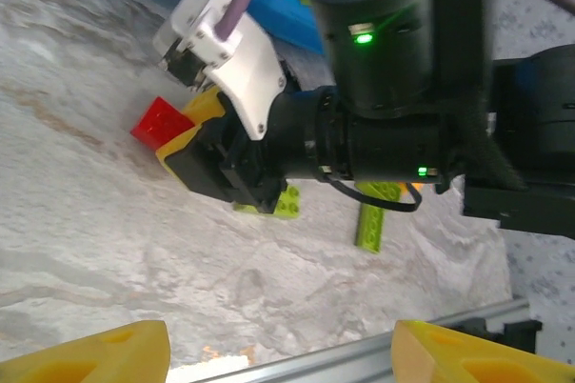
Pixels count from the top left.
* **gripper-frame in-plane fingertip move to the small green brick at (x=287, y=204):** right: 8 mm / down: 91 mm
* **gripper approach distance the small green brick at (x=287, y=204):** 261 mm
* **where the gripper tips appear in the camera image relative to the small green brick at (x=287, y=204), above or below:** below
